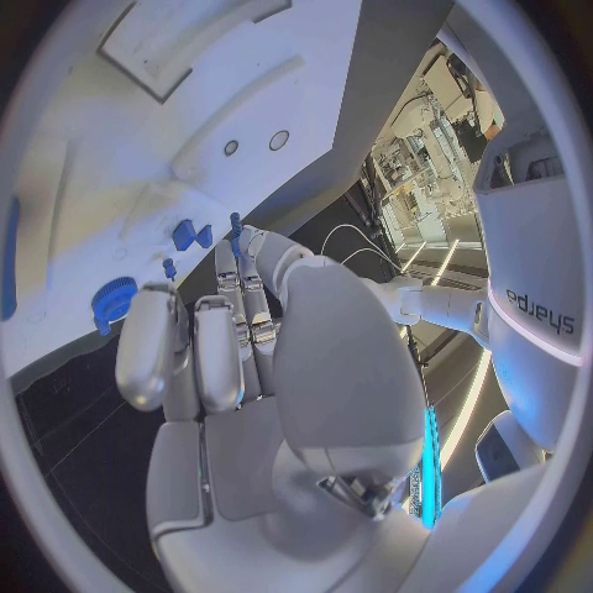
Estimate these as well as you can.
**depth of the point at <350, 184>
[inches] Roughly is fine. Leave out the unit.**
21

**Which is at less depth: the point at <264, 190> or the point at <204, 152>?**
point at <204, 152>

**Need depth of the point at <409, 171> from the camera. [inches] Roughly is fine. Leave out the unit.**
92

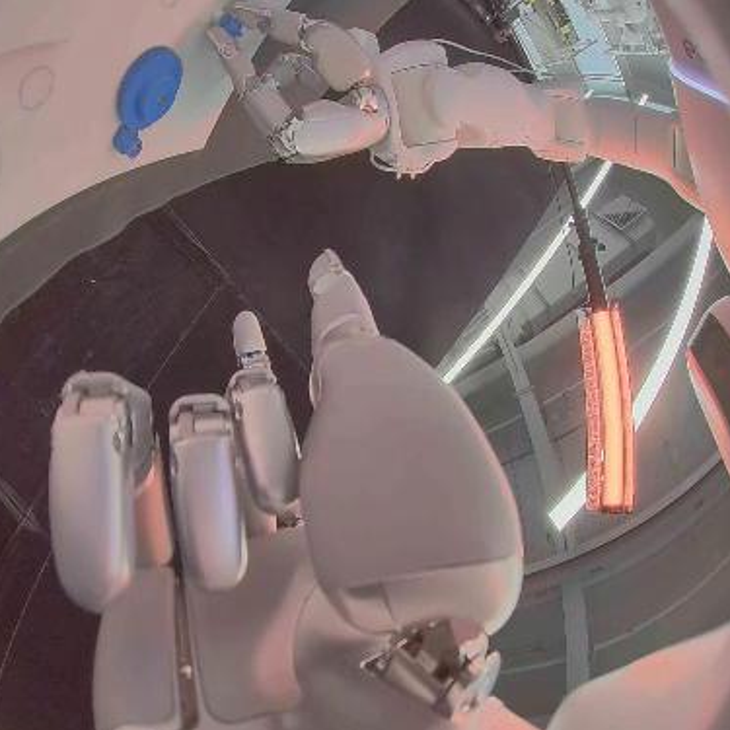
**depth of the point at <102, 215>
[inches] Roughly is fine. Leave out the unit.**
6

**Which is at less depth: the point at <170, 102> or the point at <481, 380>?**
point at <170, 102>

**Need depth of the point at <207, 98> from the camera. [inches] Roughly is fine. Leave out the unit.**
8

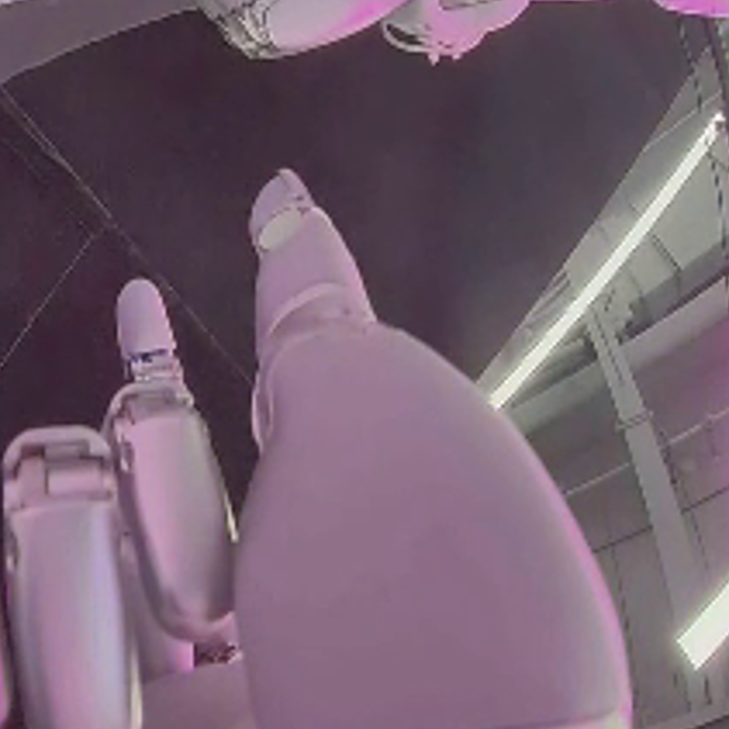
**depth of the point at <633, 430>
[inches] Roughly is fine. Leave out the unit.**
85

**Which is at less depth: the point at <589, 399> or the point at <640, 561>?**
point at <640, 561>

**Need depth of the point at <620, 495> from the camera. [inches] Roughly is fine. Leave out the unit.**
94

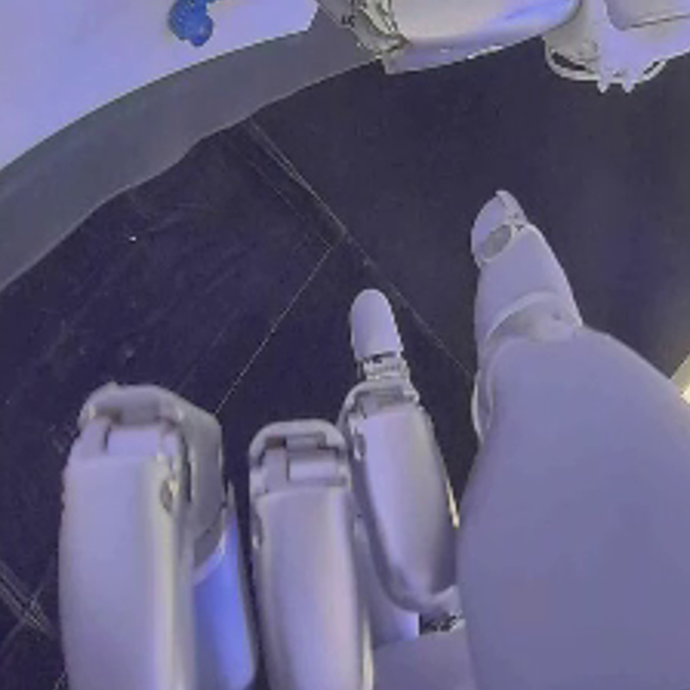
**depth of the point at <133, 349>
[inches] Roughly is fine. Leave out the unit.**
28

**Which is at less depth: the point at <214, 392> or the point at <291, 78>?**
point at <291, 78>

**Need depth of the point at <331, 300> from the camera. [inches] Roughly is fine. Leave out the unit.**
37

